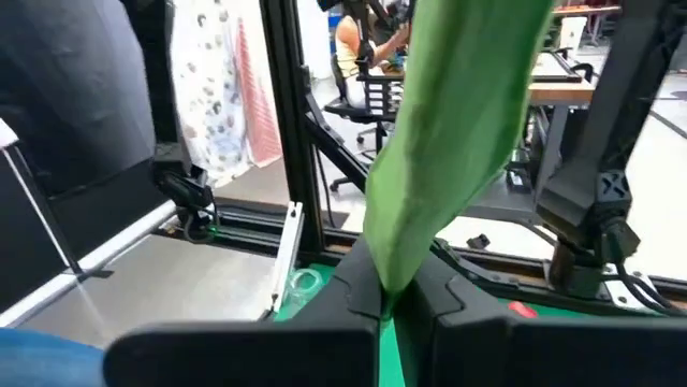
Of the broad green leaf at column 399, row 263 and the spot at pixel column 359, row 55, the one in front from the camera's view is the broad green leaf at column 399, row 263.
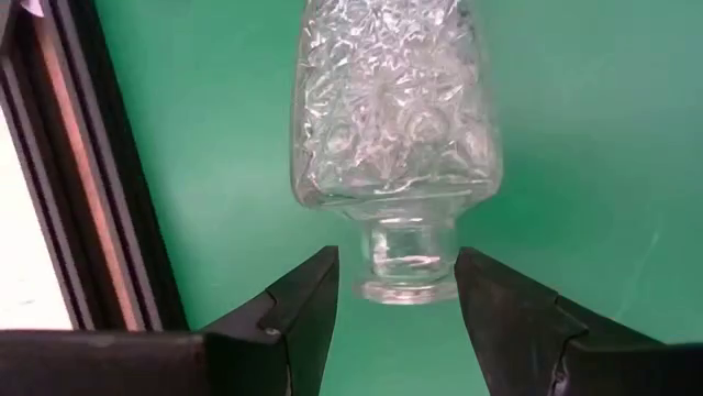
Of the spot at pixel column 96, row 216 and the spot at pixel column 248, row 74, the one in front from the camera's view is the spot at pixel column 248, row 74.
